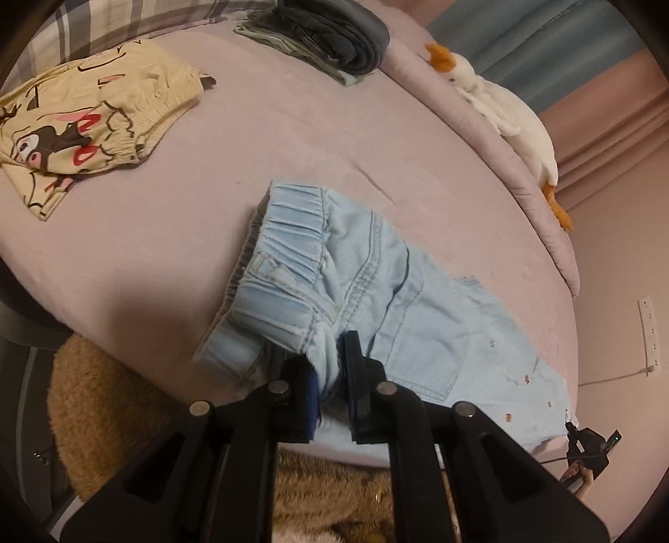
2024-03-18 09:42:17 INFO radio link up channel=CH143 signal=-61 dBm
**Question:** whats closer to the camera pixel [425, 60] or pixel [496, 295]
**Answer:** Pixel [496, 295].

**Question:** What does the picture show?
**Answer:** It shows a black gripper handling light-blue pants on a pink bed, with other clothes and a white plush goose nearby.

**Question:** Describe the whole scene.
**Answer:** A black gripper is at a pair of light-blue pants lying on a pink bed. Other folded clothes, including a yellow cartoon-print garment and a dark stack, rest on the bed near a plaid fabric. A white plush goose with an orange beak and feet lies along the far edge, and another black gripper device is visible at the right.

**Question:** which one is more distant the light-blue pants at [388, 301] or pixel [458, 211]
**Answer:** Pixel [458, 211].

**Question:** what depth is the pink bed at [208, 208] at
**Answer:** 16.1 cm.

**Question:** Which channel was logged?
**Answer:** The logged channel was CH143.

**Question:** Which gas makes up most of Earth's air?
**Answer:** Nitrogen makes up most of Earth's air.

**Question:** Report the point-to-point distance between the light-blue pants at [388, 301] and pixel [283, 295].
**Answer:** 7.9 cm.

